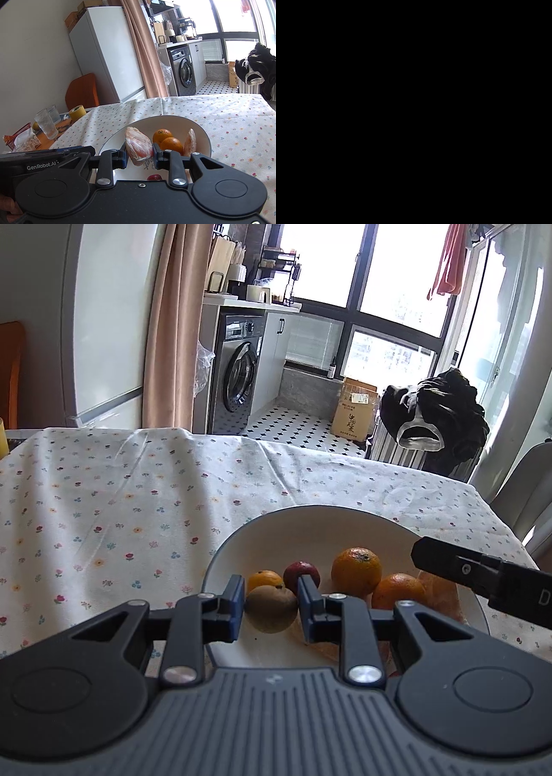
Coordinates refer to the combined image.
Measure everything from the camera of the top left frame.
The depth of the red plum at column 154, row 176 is 17.6 centimetres.
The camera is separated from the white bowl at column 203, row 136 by 20.3 centimetres.
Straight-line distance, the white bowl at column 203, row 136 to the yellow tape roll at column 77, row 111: 51.4 centimetres.
